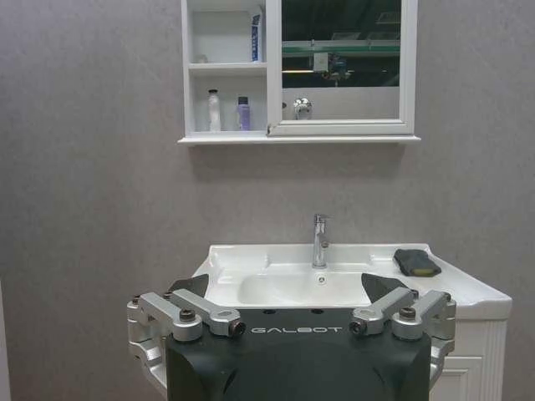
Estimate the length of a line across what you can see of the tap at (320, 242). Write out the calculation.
Physical size ≈ 19.2 cm
Opposite edges: (320, 268), (322, 215)
Apparent size = √((322 - 320)² + (268 - 215)²) = 53 px
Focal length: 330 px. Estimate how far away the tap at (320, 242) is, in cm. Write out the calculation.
Distance = focal length · physical size / apparent size = 330 · 19.2 / 53 = 119.5 cm
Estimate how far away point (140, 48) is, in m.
1.18
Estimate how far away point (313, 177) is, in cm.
120.5
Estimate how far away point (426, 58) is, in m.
1.15
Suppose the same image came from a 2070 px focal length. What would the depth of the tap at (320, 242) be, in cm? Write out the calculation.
Distance = focal length · physical size / apparent size = 2070 · 19.2 / 53 = 749.9 cm
